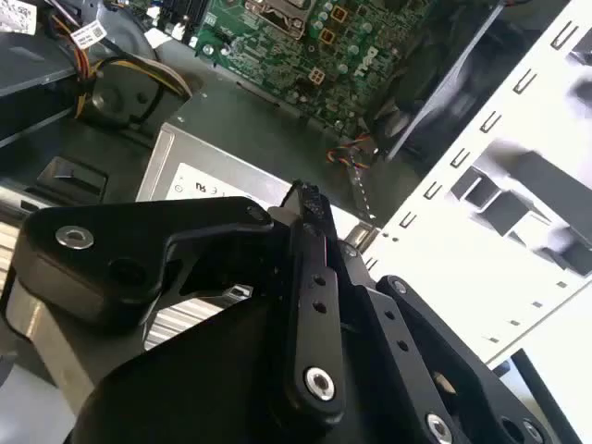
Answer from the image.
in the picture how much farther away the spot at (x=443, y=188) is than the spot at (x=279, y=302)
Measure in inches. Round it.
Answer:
About 5 inches
